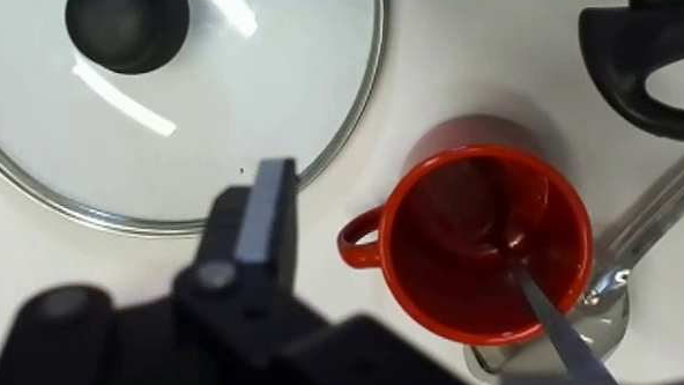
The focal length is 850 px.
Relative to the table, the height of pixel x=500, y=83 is 0.0 cm.
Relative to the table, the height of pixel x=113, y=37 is 5.7 cm.
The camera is 43.7 cm above the table.
